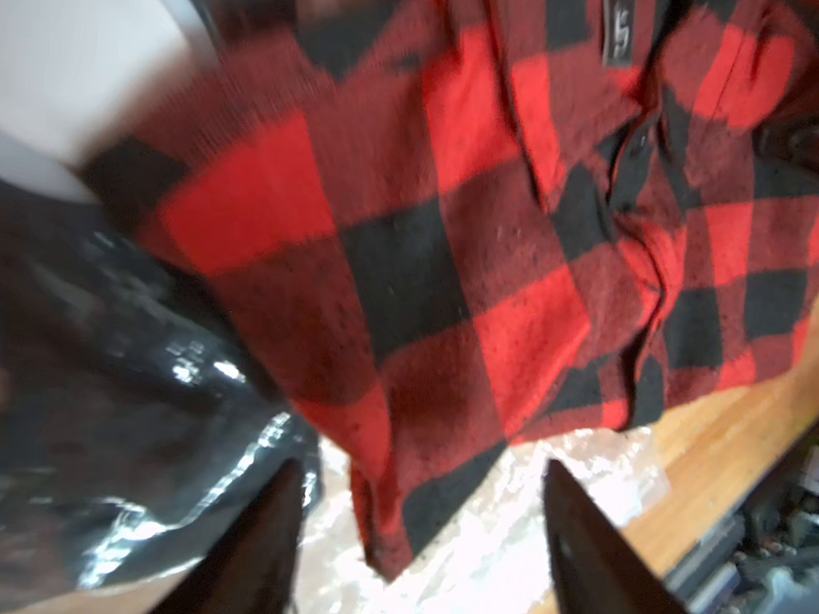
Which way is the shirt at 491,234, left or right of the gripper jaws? Should be right.
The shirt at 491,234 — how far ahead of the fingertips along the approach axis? Around 0.049 meters to go.
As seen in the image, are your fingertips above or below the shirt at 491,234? The fingertips appear below the shirt at 491,234 in the image.
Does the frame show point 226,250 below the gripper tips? No.
